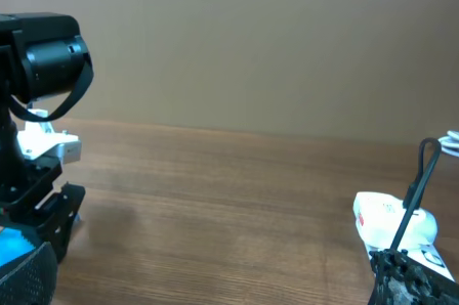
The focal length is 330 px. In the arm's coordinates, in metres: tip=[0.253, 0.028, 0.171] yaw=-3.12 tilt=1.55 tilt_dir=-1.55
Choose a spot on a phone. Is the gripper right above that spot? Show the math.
Phone: at (7, 246)
Spot straight below the gripper: below the image
Error right in the image ≈ -0.207 m
Error up in the image ≈ 0.186 m
Image right, in the arm's axes = (cos(yaw), sin(yaw)) = (cos(-3.12), sin(-3.12)) = (-1.000, -0.022)
Image up, in the arm's axes = (-sin(yaw), cos(yaw)) = (0.022, -1.000)
Move = error right × image right + error up × image up = -0.207 × (-1.000, -0.022) + 0.186 × (0.022, -1.000) = (0.211, -0.181) m
Goal = tip + move = (0.253, 0.028) + (0.211, -0.181) = (0.464, -0.153) m
Distance to move = √(0.211² + (-0.181)²) = 0.278 m
Lined up (within 0.02 m)? 0.278 ≥ 0.02, so no
